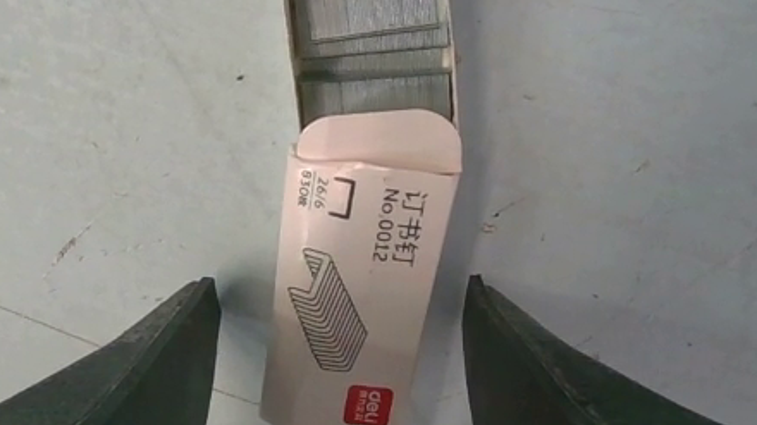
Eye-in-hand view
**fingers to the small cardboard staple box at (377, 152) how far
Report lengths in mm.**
37mm.

